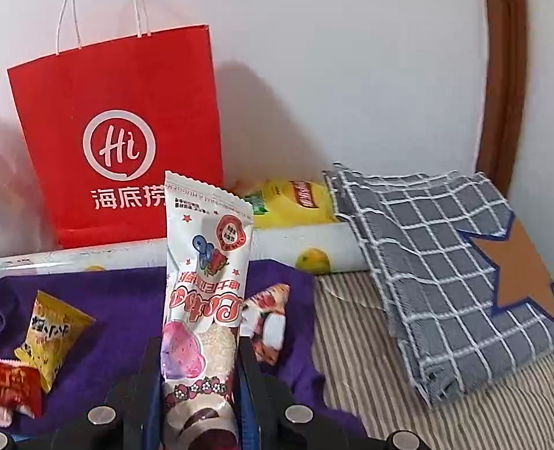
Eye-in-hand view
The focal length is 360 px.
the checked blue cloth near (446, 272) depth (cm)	37.0
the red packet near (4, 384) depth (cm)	20.8
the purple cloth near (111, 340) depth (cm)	30.8
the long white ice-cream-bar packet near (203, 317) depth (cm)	10.2
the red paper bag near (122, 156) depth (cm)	36.0
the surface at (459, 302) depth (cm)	33.7
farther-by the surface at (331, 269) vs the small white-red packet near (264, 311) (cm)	13.3
